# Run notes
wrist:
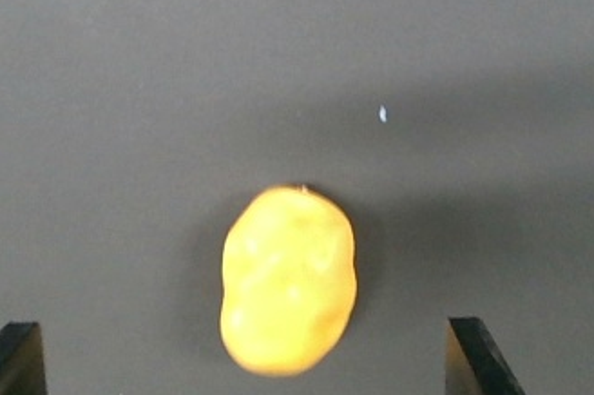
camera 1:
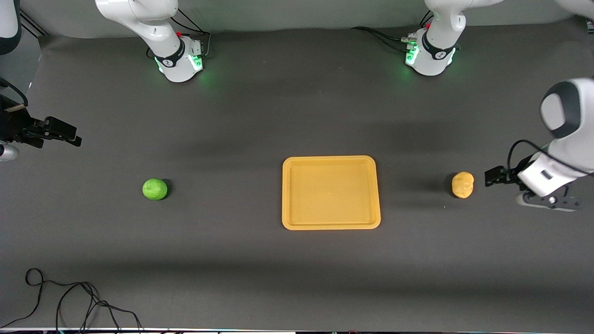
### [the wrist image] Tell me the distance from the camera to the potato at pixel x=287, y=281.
From the lens, the potato at pixel x=287, y=281 is about 33.4 cm away.

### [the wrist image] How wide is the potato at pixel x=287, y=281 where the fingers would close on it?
Width-wise, the potato at pixel x=287, y=281 comes in at 6.7 cm.

